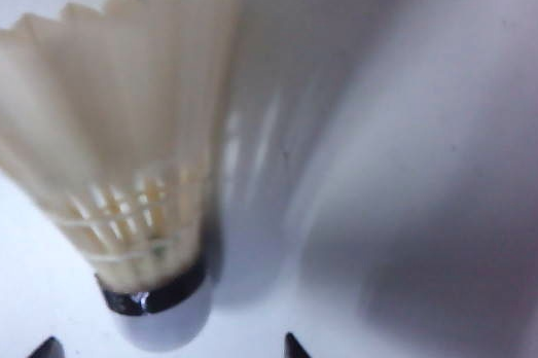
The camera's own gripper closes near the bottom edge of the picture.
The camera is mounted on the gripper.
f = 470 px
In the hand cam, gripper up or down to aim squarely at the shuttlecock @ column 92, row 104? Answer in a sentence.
As shown by the wrist cam, the gripper reaches the shuttlecock @ column 92, row 104 in aim by moving up.
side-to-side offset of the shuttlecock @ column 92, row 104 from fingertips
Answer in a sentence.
Taken left-right from the claw, the shuttlecock @ column 92, row 104 is located 17 mm left.
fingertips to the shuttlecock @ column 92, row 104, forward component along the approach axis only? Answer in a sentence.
Projected onto the approach axis, the distance from the fingertips to the shuttlecock @ column 92, row 104 comes to 22 mm.
